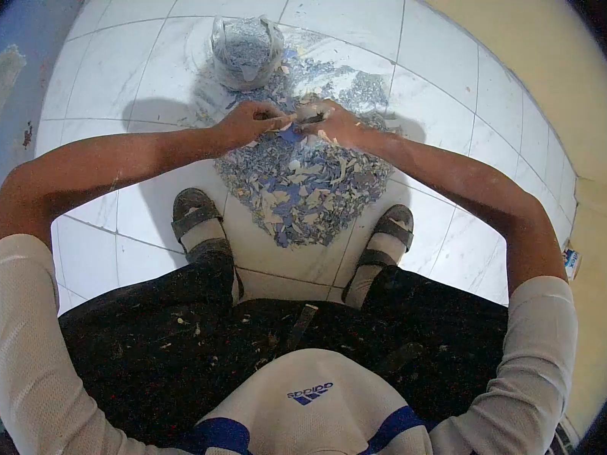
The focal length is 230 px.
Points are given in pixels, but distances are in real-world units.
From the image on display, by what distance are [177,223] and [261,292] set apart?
0.845 ft

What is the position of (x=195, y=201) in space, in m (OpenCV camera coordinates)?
(-0.230, -0.057, 0.460)

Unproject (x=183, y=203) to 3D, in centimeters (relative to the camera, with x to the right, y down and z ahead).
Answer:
(-25.7, -5.2, 45.5)

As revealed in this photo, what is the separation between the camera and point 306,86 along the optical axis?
0.436 m

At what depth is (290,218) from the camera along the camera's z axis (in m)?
0.502

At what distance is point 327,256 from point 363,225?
11.3cm

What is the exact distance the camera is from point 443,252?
603 mm

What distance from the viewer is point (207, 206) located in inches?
18.39

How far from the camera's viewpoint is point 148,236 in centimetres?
48.0

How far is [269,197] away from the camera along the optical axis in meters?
0.480

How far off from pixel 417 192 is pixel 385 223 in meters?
0.126

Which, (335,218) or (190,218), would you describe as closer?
(190,218)

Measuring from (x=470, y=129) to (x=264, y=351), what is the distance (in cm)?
72.5

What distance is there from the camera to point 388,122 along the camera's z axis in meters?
0.475

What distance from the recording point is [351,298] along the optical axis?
537mm

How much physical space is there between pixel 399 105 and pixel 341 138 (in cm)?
26.6

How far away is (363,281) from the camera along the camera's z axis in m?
0.515

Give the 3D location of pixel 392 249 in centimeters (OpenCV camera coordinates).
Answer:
(21.3, 5.1, 52.7)

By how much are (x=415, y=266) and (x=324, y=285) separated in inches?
10.76
